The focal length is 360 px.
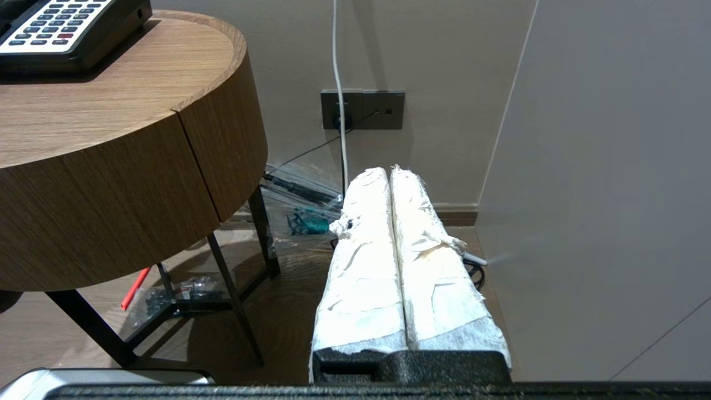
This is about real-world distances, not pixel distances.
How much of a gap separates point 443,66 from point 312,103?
275 mm

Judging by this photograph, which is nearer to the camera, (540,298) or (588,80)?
(588,80)

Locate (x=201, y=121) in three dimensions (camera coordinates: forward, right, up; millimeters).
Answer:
(360, -158, 80)

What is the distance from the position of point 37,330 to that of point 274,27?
84.3cm

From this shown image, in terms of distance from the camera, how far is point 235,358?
77.3 centimetres

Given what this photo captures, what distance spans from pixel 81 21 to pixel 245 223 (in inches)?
27.07

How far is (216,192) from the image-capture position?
41.5 centimetres

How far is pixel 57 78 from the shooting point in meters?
0.387

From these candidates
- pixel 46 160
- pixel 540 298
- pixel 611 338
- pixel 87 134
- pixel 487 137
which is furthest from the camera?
pixel 487 137

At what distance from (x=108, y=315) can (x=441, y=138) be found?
0.886 m

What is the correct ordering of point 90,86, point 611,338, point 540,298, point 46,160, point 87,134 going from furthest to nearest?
point 540,298 → point 611,338 → point 90,86 → point 87,134 → point 46,160

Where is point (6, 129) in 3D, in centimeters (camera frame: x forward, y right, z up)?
(32.0, -31.7, 6.5)

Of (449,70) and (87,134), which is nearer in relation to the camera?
(87,134)

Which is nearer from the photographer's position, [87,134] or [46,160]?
[46,160]

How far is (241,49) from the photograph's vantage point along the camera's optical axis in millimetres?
439

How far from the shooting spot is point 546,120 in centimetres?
60.1

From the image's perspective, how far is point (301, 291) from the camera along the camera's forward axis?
2.925 feet

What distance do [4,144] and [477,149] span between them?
797 millimetres

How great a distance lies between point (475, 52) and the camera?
2.209ft

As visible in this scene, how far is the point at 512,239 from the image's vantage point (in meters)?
0.749

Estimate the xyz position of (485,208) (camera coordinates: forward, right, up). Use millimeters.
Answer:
(914, 326, -18)

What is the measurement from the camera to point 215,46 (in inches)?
17.78

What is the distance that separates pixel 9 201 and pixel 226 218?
19.8cm
